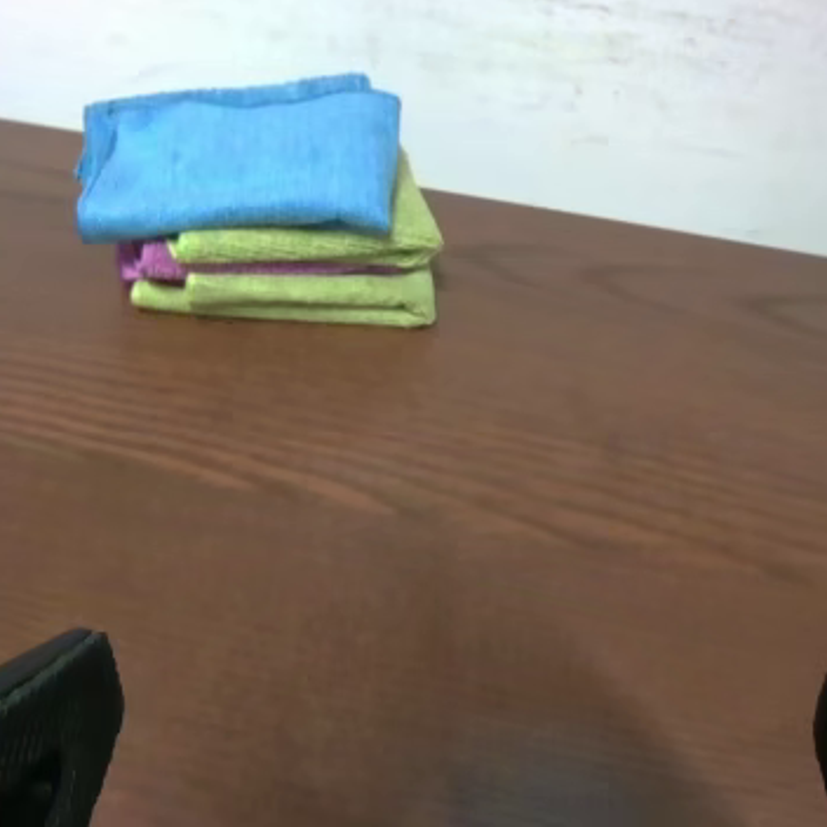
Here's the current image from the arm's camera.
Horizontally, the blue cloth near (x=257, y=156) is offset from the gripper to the left.
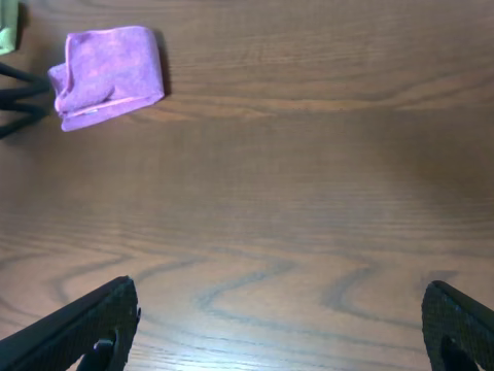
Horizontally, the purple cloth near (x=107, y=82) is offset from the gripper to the left.
